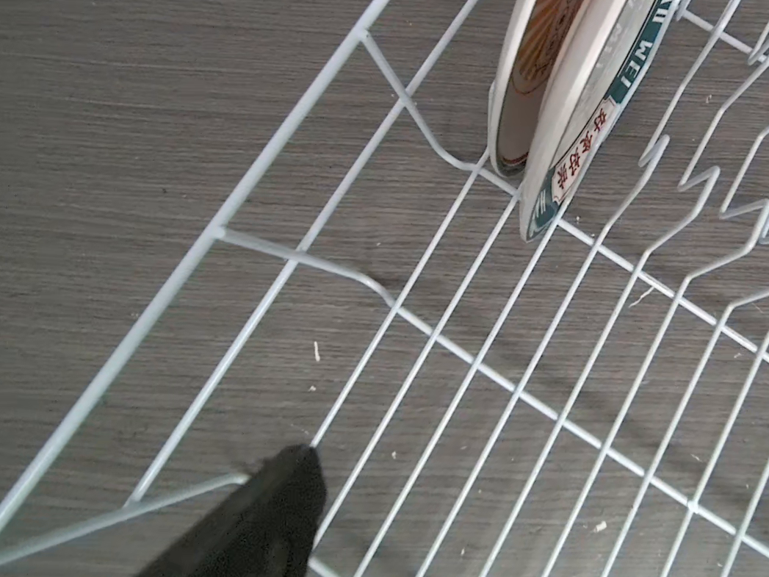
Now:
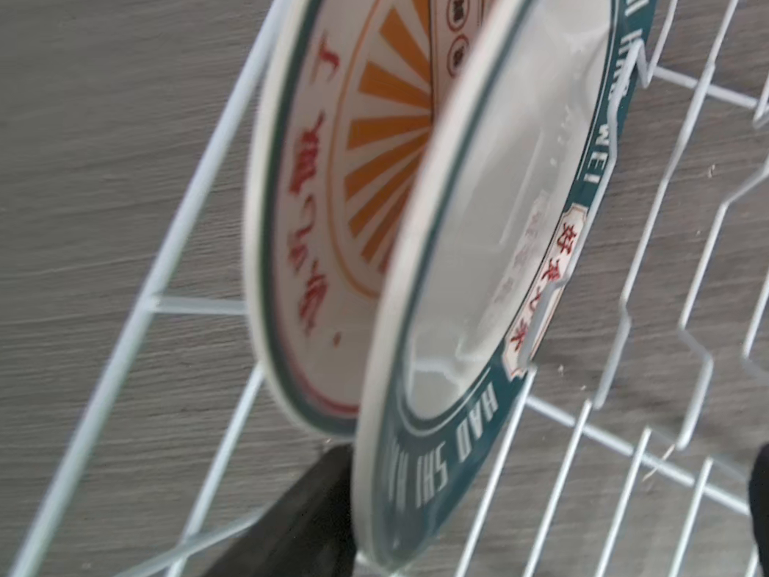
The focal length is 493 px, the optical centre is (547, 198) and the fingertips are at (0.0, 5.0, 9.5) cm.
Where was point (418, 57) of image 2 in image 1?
out of view
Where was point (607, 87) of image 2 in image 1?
[655, 11]
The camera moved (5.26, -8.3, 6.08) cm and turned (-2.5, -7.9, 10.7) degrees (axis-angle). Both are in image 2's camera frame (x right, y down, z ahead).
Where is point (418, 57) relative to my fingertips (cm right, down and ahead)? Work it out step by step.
In image 1: out of view, so can't triangulate
Estimated depth ≈ 10.2 cm
Right of the camera ≈ -2.7 cm
Down from the camera ≈ -2.7 cm
From the fingertips = (right, down, depth) - fingertips = (-2.7, -2.7, 10.2) - (0.0, 5.0, 9.5) = (-2.7, -7.7, 0.7) cm
Between the fingers? no
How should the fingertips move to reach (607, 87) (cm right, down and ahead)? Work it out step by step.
In image 1: (655, 11)
Lens distortion: small, but non-square pixels can throw off triangulation
Estimated depth ≈ 18.5 cm
Right of the camera ≈ 2.3 cm
Down from the camera ≈ -3.9 cm
From the fingertips = (right, down, depth) - fingertips = (2.3, -3.9, 18.5) - (0.0, 5.0, 9.5) = (2.3, -8.9, 9.0) cm
Between the fingers? no
